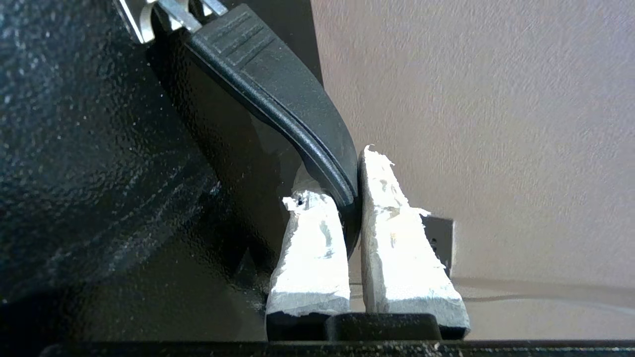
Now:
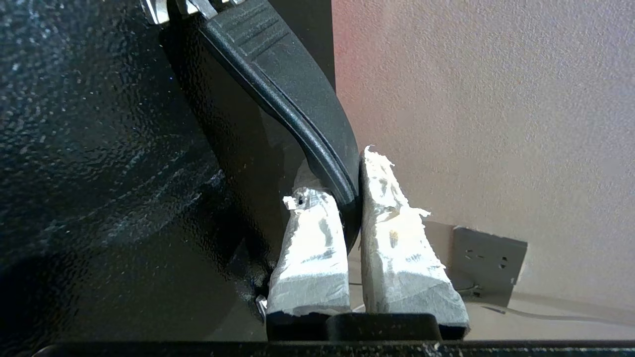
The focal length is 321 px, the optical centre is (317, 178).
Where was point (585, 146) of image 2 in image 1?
[482, 106]
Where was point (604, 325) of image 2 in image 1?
[540, 302]
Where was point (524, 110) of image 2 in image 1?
[418, 73]
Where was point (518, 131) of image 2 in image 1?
[417, 97]
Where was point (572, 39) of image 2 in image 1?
out of view
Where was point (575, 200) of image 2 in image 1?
[486, 166]
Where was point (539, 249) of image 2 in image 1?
[465, 226]
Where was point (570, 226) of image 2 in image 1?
[487, 196]
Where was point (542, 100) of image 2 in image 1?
[432, 59]
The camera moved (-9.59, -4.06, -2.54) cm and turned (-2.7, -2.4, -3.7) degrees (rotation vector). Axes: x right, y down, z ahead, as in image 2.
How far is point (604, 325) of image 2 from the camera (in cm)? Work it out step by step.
Same point in image 1: (540, 302)
Lens distortion: small
With the camera's turn undone = (540, 302) rotated by (2.7, 2.4, 3.7) degrees = (548, 303)
Disparity in x = 548 − 604 = -56 px
Pixels from centre = 548 − 317 = 231 px
Depth = (focal length × move right − pixels from centre × move ahead) / disparity = (321 × (-9.59) − 231 × (-2.54)) / (-56) = (-3078.39 − (-586.74)) / (-56) = -2491.65 / (-56) = 44.5 cm
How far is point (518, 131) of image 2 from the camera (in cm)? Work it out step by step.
Same point in image 1: (417, 97)
Lens distortion: small
With the camera's turn undone = (417, 97) rotated by (2.7, 2.4, 3.7) degrees = (439, 87)
Disparity in x = 439 − 518 = -79 px
Pixels from centre = 439 − 317 = 122 px
Depth = (focal length × move right − pixels from centre × move ahead) / disparity = (321 × (-9.59) − 122 × (-2.54)) / (-79) = (-3078.39 − (-309.88)) / (-79) = -2768.51 / (-79) = 35.0 cm
